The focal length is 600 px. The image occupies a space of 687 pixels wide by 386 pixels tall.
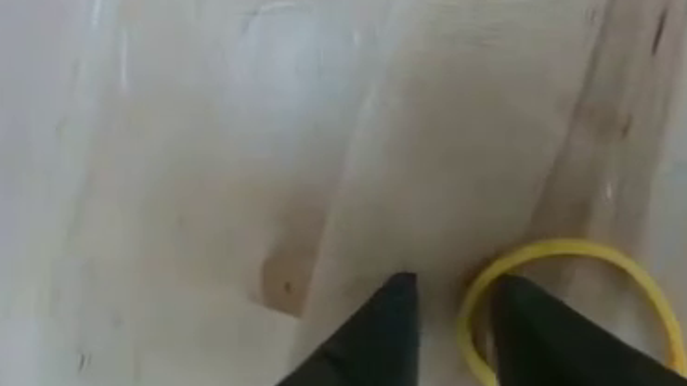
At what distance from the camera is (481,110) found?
3.56 inches

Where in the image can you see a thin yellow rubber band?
(572, 308)

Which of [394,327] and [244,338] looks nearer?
[394,327]

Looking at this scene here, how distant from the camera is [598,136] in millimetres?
89

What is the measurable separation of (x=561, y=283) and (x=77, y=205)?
0.258ft

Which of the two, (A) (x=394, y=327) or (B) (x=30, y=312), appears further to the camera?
(B) (x=30, y=312)

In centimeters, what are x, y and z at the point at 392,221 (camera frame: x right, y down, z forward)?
(0.8, 0.5, 9.5)

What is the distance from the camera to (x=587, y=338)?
7.5 centimetres

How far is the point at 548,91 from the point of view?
0.089m

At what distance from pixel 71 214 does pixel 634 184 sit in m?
0.089

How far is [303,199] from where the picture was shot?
0.096 meters

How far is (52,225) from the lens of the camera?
10.3cm

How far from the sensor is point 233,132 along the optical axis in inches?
3.78

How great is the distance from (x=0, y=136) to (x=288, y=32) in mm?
49

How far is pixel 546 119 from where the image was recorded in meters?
0.089

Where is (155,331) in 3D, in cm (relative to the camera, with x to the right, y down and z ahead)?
(-3.1, 2.3, 10.4)

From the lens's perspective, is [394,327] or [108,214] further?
[108,214]

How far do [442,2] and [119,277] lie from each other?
68mm
